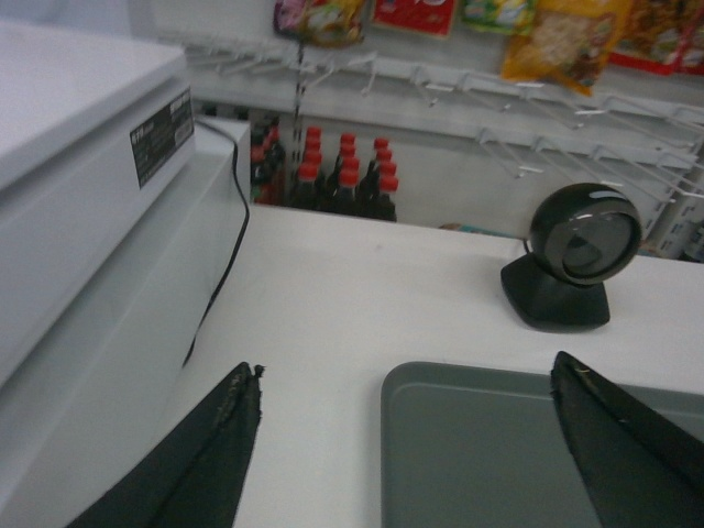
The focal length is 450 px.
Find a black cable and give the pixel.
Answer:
(231, 260)

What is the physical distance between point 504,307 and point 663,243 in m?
0.953

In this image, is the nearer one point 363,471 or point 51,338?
point 51,338

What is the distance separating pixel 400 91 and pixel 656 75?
52.2 cm

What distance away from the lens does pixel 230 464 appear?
82mm

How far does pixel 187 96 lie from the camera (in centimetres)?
30.9

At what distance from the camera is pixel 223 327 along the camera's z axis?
14.81 inches

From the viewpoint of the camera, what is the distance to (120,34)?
1.238 ft

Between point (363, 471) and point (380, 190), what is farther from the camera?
point (380, 190)

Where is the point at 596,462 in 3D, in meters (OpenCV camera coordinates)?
(0.045, 0.036, 0.084)

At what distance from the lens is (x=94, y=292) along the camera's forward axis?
8.78 inches

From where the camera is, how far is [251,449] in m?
0.094

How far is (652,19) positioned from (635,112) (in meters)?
0.182

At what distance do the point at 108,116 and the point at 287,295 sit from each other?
0.239 meters

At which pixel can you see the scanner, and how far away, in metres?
(570, 255), 0.409 metres

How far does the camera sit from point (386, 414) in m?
0.309

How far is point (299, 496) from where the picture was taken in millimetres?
267

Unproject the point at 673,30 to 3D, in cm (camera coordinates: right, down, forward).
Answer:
(59.3, -45.9, 83.1)

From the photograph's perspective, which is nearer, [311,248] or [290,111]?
[311,248]

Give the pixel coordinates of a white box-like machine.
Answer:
[88,209]
